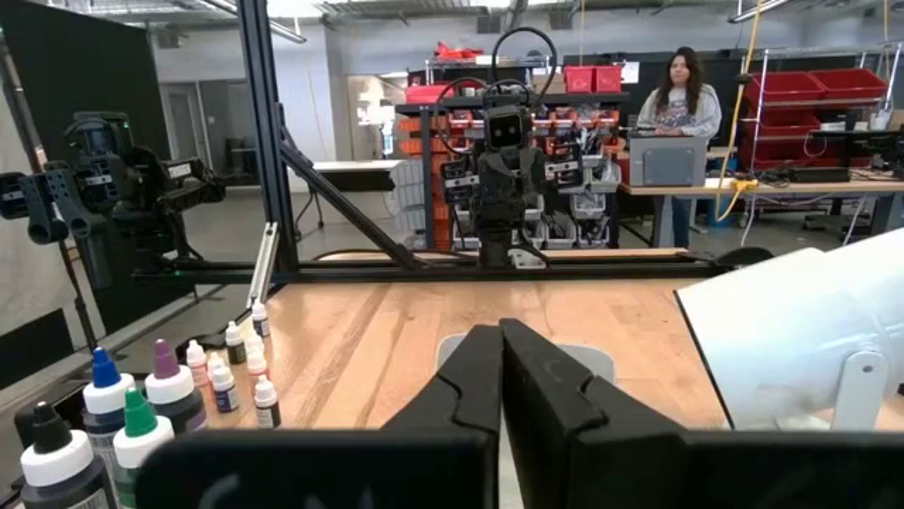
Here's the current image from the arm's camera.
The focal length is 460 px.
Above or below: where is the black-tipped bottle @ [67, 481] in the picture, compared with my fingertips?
below
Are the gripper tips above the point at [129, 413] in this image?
yes
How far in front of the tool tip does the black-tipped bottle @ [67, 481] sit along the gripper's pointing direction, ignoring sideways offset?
0.08 m
